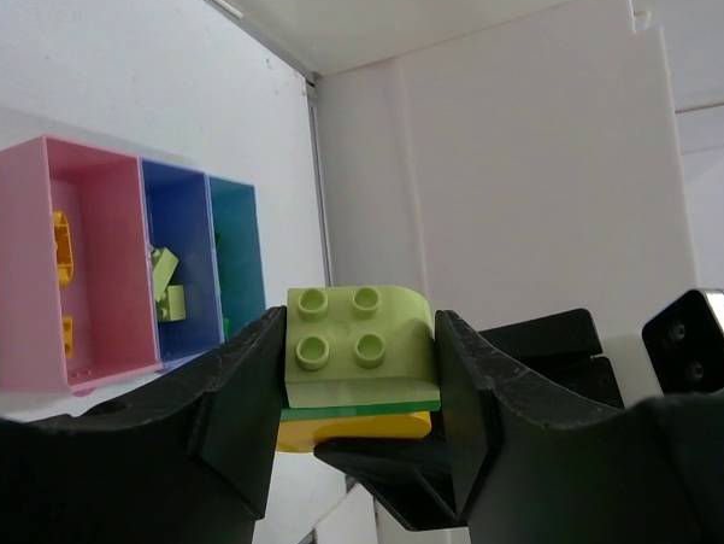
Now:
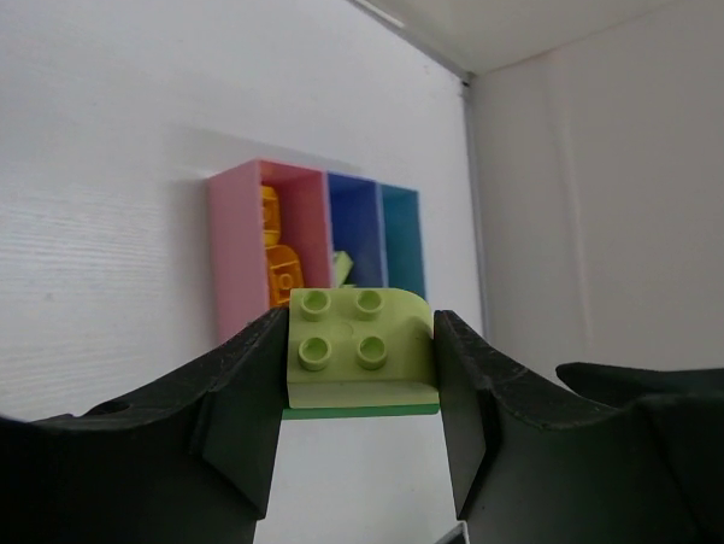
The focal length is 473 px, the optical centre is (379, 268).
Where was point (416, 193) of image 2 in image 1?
[252, 188]
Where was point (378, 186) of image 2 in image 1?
[207, 178]
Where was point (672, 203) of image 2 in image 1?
[496, 208]
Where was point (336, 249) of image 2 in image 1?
[156, 245]
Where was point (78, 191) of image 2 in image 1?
out of view
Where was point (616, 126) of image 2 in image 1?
[449, 135]
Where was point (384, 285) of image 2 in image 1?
[214, 285]
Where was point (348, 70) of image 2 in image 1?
[177, 52]
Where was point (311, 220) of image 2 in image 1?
[123, 212]
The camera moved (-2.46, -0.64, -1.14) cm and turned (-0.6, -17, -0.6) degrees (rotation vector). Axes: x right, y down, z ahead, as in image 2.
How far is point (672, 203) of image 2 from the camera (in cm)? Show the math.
In image 1: (496, 208)
Lens distortion: small
Corrected for the turn = (496, 208) rotated by (0.6, 17, 0.6) degrees = (663, 197)
Parallax in x = 663 - 672 = -9 px, too small to triangulate
Estimated depth ≈ 68.8 cm
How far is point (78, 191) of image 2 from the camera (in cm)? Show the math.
In image 1: out of view, so can't triangulate
Estimated depth ≈ 32.7 cm
